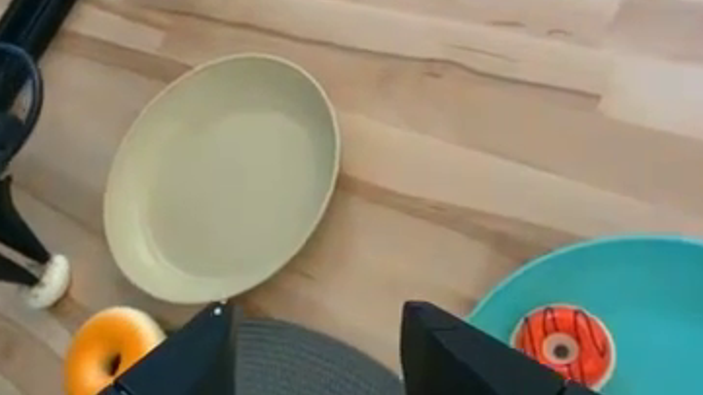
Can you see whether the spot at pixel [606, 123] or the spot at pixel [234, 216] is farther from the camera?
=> the spot at pixel [234, 216]
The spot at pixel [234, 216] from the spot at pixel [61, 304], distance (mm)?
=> approximately 169 mm
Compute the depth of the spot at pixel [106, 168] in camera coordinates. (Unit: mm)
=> approximately 529 mm
